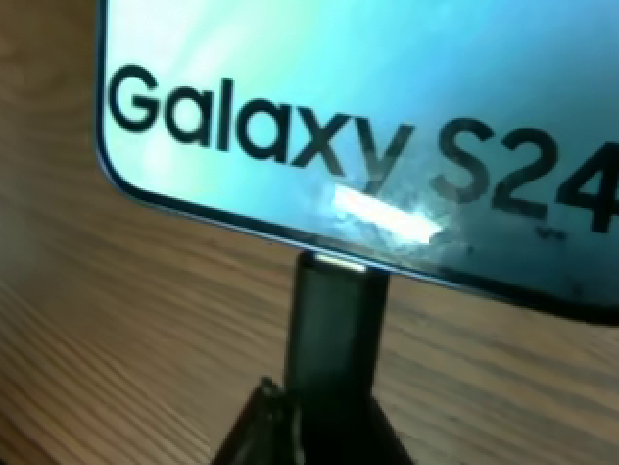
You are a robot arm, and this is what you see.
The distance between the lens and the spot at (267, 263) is 30.8cm.
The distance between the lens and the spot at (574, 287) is 6.8cm.
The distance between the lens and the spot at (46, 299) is 35.8cm.
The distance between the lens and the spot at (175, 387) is 32.4cm.
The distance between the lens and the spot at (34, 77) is 37.1cm.
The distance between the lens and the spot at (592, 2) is 6.1cm.
